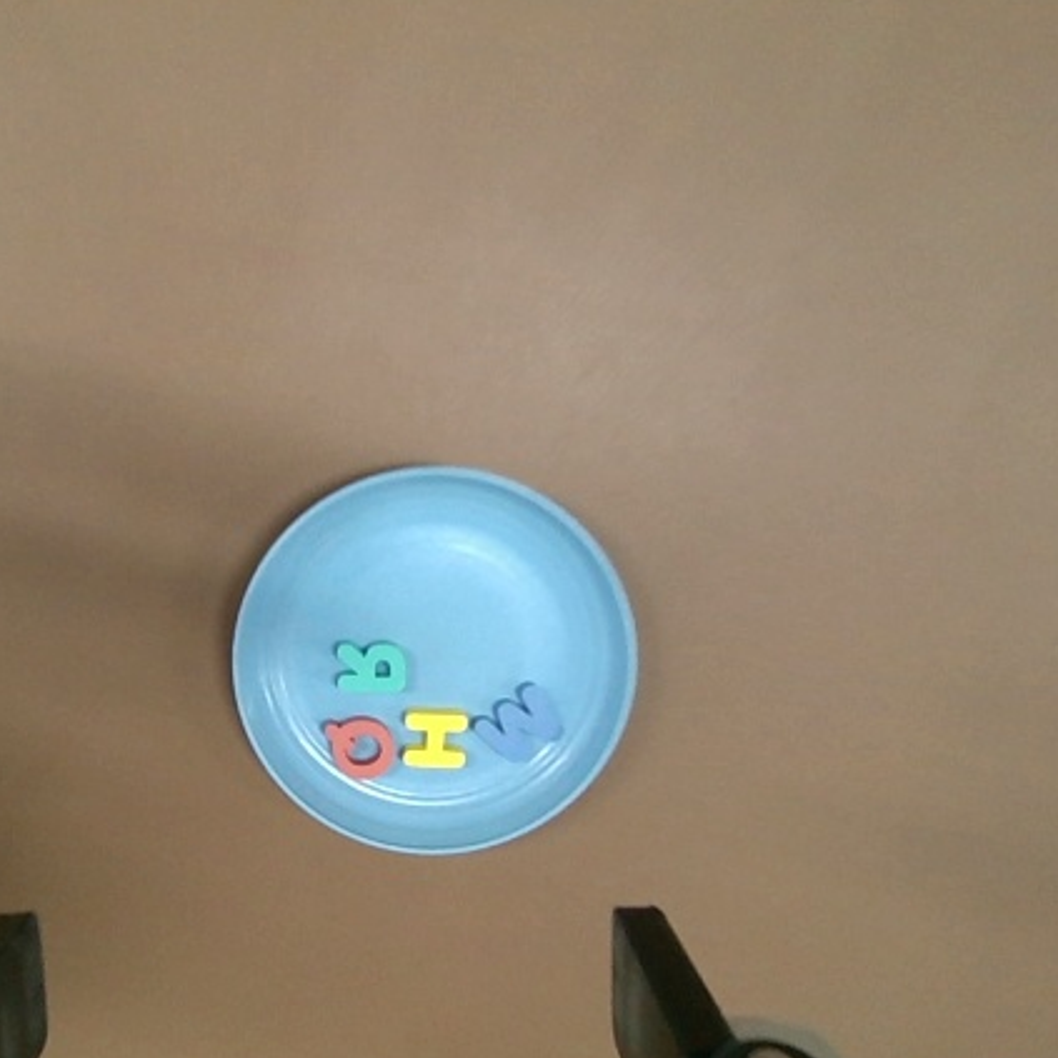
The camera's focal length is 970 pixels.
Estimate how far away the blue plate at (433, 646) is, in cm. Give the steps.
Actual size ≈ 19.7 cm
Edge pixels: (233, 660), (636, 660)
Apparent size = 636 - 233 = 403 px
Depth = focal length · actual size / apparent size = 970 · 19.7 / 403 = 47.4 cm
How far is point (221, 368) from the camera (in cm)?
47.0
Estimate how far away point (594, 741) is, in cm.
48.6
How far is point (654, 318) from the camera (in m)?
0.465
